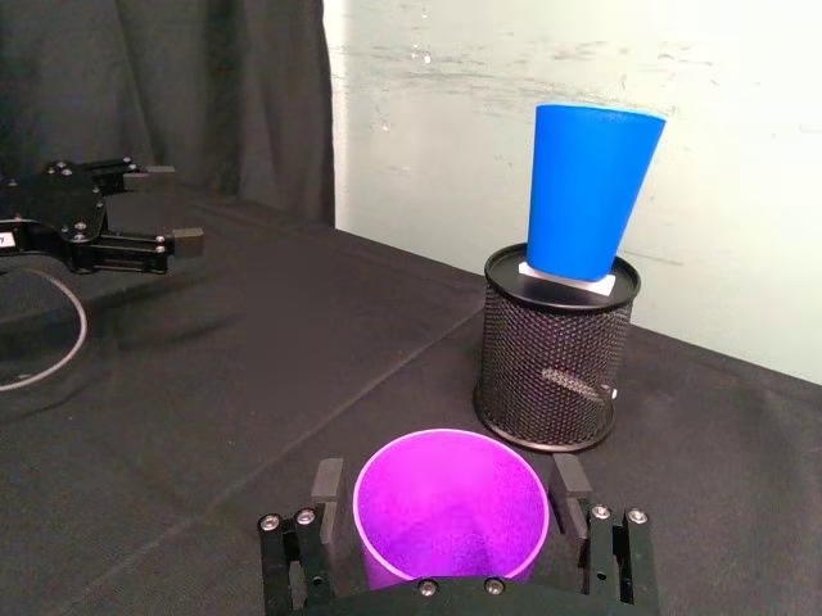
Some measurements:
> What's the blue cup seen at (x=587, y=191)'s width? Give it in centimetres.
5.1 centimetres or so.
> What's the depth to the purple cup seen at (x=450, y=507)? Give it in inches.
Depth: 6.8 inches.
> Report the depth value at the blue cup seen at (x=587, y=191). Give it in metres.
Close to 0.240 metres.
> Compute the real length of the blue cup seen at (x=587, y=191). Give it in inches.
It's about 3.4 inches long.
